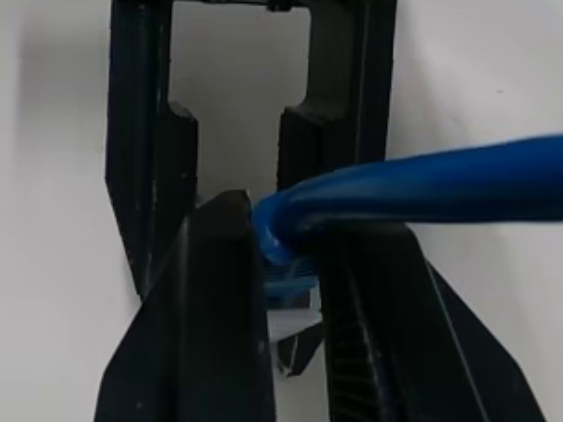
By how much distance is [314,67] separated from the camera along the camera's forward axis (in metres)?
0.137

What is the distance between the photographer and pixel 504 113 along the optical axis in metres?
0.206

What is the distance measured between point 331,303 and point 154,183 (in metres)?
0.054

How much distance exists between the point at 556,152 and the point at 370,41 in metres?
0.069

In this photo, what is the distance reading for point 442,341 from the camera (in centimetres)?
6.9

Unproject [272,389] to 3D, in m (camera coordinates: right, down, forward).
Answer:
(-0.001, 0.015, 0.065)

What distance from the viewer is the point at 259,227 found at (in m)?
0.084

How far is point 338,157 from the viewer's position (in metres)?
0.127

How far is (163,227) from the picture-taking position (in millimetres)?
125

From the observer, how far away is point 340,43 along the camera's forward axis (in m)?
0.125

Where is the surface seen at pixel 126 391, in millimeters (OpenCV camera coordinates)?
(-14, 16, 65)

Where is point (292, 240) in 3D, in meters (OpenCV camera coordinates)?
(0.001, 0.003, 0.083)

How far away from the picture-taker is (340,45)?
0.125m

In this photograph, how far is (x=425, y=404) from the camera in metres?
0.064
